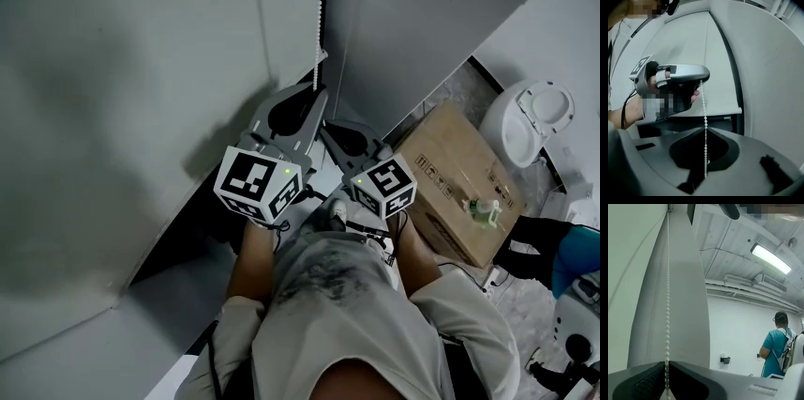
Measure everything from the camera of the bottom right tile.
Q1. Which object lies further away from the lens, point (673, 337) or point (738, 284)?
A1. point (738, 284)

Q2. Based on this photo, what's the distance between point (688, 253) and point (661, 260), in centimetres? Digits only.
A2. 13.5

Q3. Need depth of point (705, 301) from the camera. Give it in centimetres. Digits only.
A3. 30.2

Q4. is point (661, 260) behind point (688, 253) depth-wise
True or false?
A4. False.

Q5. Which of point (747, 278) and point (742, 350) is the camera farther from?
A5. point (747, 278)

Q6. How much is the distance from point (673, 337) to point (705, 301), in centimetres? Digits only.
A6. 15.0

